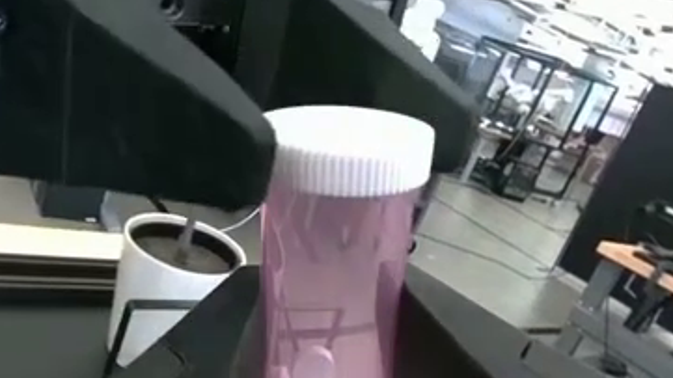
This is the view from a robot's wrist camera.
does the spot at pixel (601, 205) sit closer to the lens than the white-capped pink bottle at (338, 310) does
No.
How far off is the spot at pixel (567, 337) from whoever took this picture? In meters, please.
2.65
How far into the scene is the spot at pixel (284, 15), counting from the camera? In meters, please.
0.12
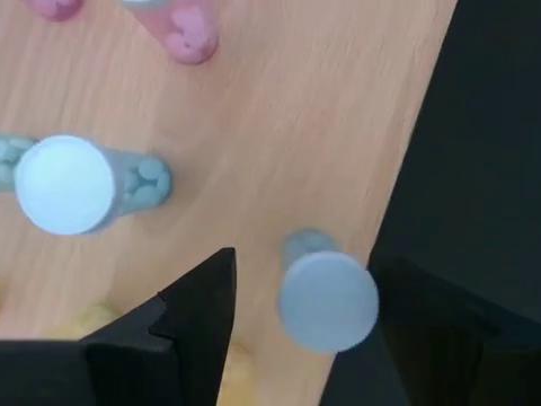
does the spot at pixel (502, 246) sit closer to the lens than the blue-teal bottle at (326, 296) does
No.
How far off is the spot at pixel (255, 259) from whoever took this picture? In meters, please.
0.15
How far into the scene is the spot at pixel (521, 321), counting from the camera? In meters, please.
0.06
